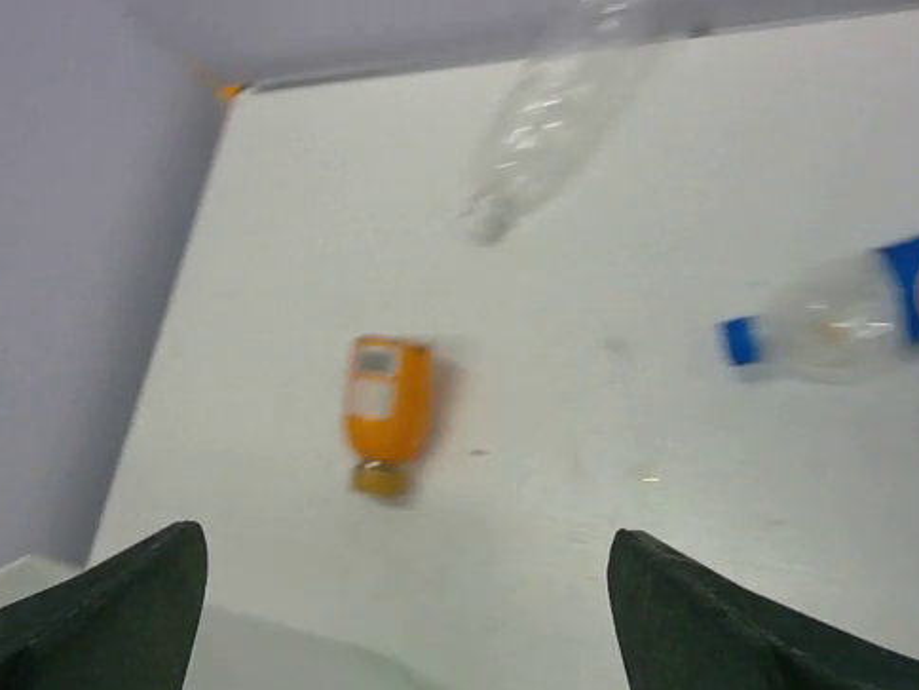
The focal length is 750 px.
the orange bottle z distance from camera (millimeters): 552
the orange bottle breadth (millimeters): 65
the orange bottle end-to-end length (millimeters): 119
